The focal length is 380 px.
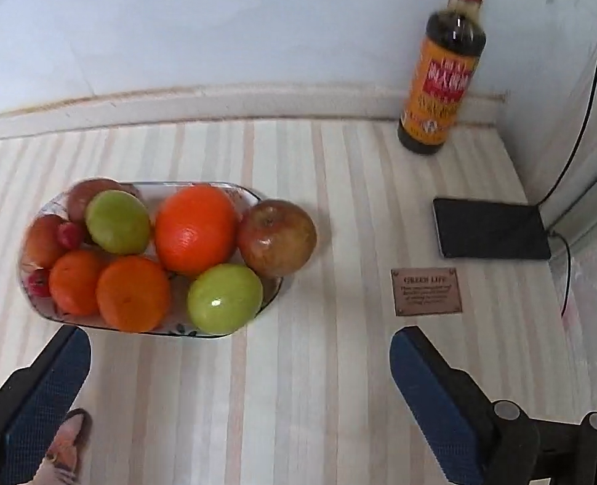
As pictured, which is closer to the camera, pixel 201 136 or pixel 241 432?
pixel 241 432

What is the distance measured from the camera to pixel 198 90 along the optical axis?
42.5 cm

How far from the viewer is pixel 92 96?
413 millimetres

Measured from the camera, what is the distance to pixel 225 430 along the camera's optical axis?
0.978ft

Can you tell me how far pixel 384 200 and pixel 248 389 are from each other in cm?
24.5

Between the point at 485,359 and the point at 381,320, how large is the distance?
122mm

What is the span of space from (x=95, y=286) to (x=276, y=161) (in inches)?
9.59

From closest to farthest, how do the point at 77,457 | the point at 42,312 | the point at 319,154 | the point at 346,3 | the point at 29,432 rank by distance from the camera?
the point at 29,432 < the point at 77,457 < the point at 42,312 < the point at 346,3 < the point at 319,154

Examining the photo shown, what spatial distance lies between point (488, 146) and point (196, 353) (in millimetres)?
451

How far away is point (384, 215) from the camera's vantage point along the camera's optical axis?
0.409 metres

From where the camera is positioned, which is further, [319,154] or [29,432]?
[319,154]

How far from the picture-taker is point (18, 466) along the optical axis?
0.057 meters

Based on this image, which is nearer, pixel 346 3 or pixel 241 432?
pixel 241 432

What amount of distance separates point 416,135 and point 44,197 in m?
0.462

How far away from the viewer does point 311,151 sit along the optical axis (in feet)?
1.456

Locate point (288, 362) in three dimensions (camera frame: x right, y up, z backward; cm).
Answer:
(-0.6, -10.8, -33.1)

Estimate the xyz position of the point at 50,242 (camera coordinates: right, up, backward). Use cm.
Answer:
(-23.2, -0.2, -30.4)

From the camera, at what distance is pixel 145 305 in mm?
281

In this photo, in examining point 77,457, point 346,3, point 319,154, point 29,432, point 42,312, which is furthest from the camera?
point 319,154

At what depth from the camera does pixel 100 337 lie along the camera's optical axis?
0.324 metres

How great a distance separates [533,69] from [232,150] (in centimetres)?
42.3

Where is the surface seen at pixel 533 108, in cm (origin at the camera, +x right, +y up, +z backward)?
(35.1, 18.4, -45.2)

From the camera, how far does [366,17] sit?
35.2 cm
